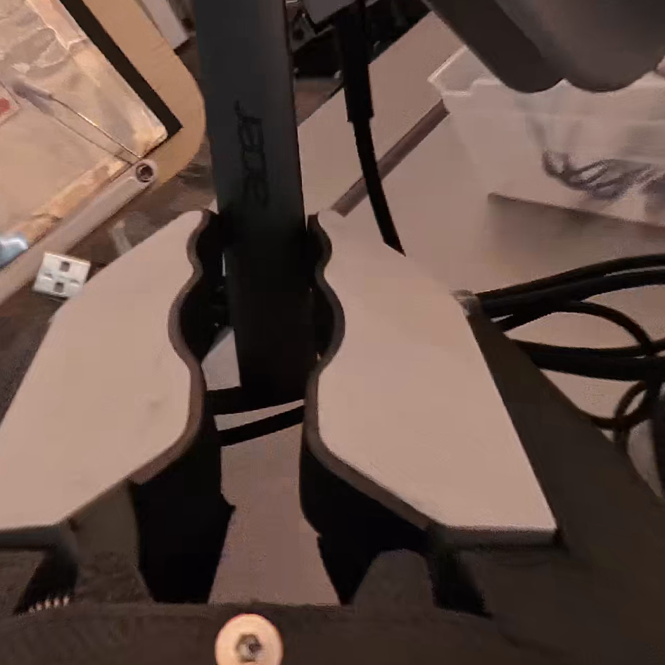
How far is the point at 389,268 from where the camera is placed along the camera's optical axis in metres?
0.107

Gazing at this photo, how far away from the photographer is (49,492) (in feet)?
0.219

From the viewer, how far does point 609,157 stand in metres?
0.330

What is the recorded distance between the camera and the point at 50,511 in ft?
0.214

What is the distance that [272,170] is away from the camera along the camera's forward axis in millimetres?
119

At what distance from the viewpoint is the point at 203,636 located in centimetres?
5.4

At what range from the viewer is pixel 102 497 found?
0.067 meters

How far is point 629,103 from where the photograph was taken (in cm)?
28.8

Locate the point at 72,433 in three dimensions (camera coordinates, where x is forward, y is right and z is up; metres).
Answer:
(0.073, -0.035, -0.013)

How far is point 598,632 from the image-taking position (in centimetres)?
6.3
